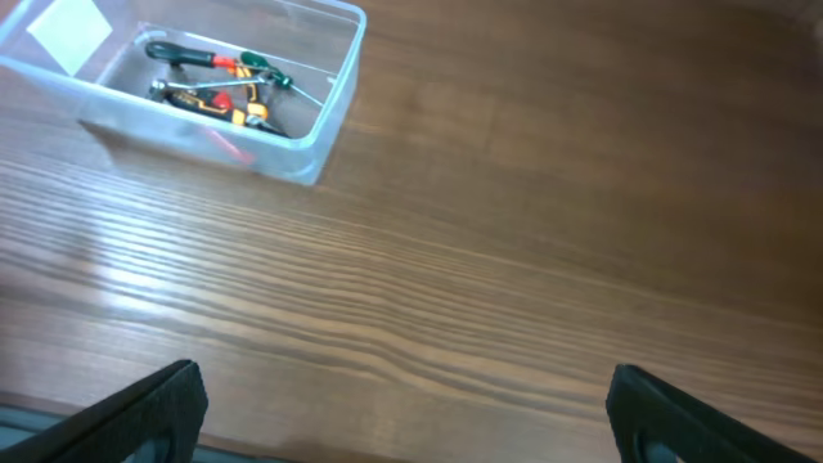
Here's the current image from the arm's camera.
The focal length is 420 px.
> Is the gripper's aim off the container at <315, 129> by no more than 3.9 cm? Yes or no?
no
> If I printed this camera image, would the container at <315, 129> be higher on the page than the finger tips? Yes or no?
yes
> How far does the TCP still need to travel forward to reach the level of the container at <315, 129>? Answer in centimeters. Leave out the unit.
31.0
